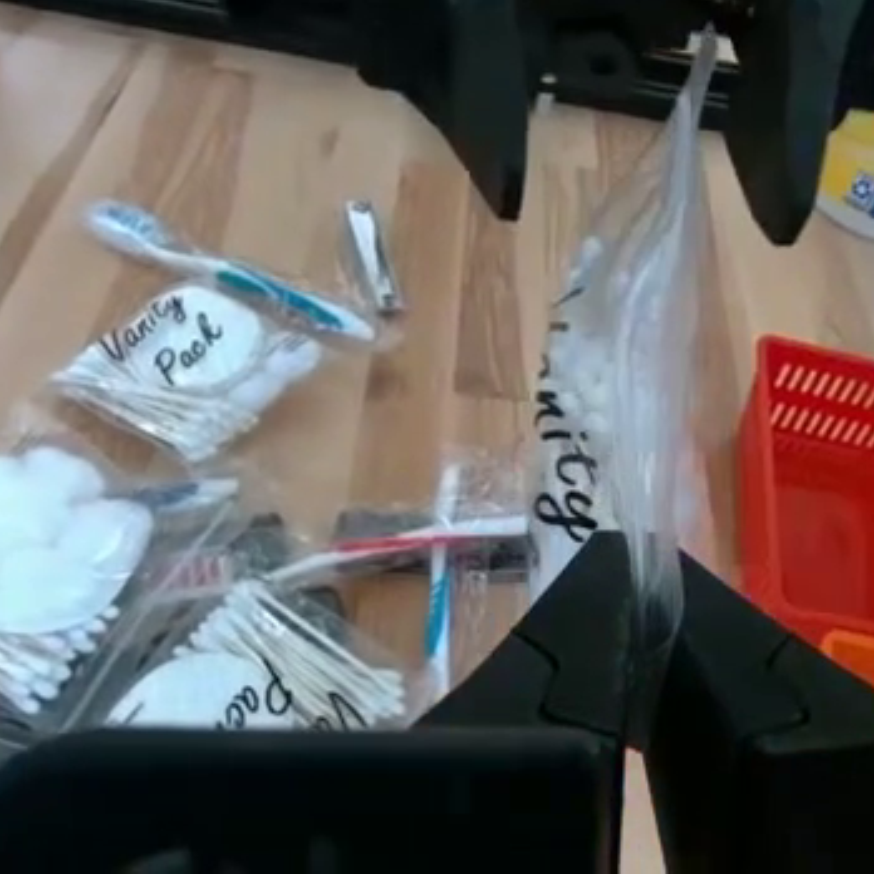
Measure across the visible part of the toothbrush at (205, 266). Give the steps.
Actual size ≈ 15.3 cm
Endpoints: (89, 209), (350, 338)
Size in the image = sqrt((350 - 89)^2 + (338 - 209)^2) = 291 px
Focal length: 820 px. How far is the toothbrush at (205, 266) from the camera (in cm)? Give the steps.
Depth = focal length * actual size / size in the image = 820 * 15.3 / 291 = 43.1 cm
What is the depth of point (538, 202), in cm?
52.3
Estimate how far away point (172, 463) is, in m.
0.352
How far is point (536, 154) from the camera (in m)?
0.554
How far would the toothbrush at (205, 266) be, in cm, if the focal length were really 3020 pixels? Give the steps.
Depth = focal length * actual size / size in the image = 3020 * 15.3 / 291 = 158.8 cm
